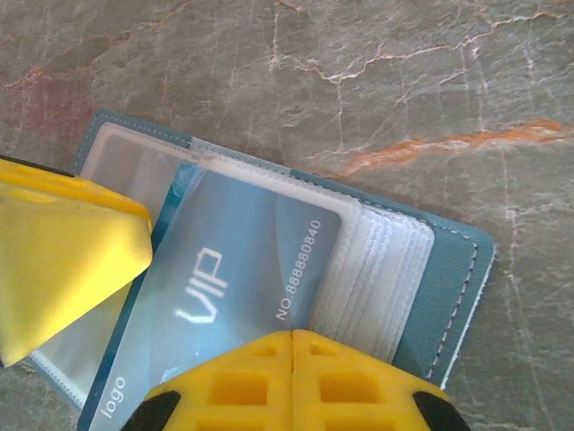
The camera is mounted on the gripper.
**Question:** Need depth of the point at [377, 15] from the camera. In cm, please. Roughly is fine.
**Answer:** 12

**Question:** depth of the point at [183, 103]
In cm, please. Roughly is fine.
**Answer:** 15

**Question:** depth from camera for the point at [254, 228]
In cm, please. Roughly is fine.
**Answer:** 10

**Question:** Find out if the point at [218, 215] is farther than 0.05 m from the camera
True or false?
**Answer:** True

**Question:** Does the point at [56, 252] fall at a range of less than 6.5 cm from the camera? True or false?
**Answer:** False

